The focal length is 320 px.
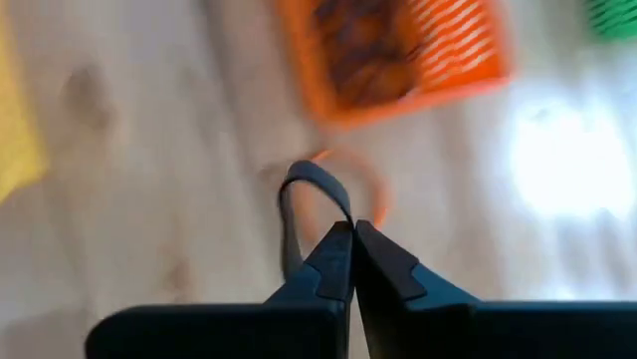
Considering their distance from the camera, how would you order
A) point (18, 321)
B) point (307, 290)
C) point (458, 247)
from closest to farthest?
1. point (307, 290)
2. point (18, 321)
3. point (458, 247)

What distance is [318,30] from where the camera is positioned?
0.198 meters

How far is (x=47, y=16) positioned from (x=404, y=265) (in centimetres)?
20.7

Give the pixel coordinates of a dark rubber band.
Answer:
(299,189)

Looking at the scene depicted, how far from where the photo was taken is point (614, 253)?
274 mm

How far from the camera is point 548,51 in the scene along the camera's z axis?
10.09 inches

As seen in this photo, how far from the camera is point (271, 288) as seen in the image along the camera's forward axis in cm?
19.1

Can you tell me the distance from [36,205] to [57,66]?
0.232ft

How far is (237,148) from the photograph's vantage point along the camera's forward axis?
187 mm

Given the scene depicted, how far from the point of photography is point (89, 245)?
0.541 ft

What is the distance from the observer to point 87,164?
6.50 inches

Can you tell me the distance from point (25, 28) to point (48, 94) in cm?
3.3

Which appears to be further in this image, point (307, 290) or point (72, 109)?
point (72, 109)

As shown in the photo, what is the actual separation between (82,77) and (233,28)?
83mm

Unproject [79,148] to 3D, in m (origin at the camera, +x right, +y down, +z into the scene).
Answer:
(-0.126, -0.016, 0.164)

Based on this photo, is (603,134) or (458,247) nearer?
(458,247)

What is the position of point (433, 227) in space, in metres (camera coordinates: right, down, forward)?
(0.075, 0.033, 0.224)

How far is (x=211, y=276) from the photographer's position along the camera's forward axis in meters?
0.182
